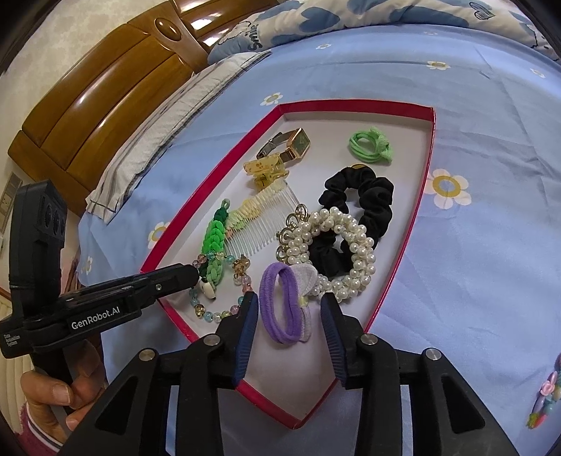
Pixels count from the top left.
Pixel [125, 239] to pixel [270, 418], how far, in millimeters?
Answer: Approximately 362 mm
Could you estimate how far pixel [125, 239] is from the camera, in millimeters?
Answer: Approximately 325 mm
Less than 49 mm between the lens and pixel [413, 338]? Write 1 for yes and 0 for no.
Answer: 0
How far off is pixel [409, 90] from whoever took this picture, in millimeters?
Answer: Approximately 228 mm
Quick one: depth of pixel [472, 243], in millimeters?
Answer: Approximately 113 mm
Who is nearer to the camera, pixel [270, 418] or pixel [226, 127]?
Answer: Pixel [270, 418]
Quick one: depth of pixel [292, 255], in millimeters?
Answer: Approximately 152 mm
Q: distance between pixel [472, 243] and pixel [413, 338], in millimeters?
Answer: Approximately 79 mm
